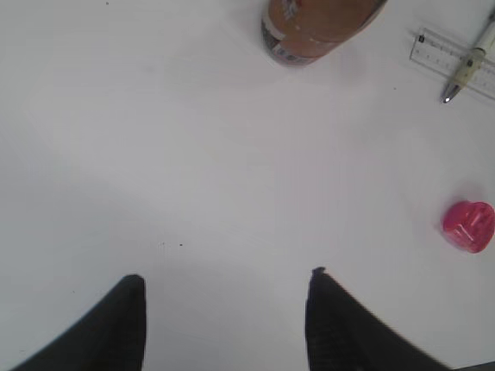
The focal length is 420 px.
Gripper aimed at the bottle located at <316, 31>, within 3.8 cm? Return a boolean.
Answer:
false
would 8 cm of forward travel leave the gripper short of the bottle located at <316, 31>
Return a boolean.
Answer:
true
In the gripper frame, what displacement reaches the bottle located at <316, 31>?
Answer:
5.6 cm to the right, 7.1 cm up, 18.1 cm forward
